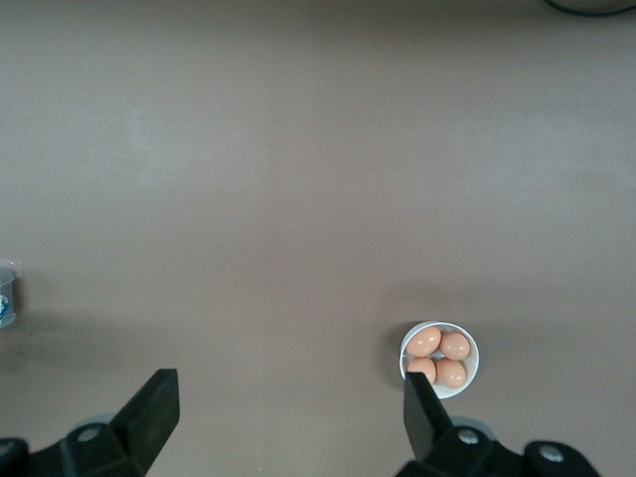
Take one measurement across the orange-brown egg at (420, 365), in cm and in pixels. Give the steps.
Actual size: about 4.0 cm
Edge pixels: (411, 361), (436, 374)
Apparent size = sqrt((436 - 411)^2 + (374 - 361)^2) = 28 px
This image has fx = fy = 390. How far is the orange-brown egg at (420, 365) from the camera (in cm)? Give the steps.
Distance from the camera = focal length * actual size / apparent size = 390 * 4.0 / 28 = 55.7 cm
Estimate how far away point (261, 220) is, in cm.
59.1
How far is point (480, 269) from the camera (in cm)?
60.4
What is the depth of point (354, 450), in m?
0.633
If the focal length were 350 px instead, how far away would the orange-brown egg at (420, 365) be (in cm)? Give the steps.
Distance from the camera = focal length * actual size / apparent size = 350 * 4.0 / 28 = 50.0 cm
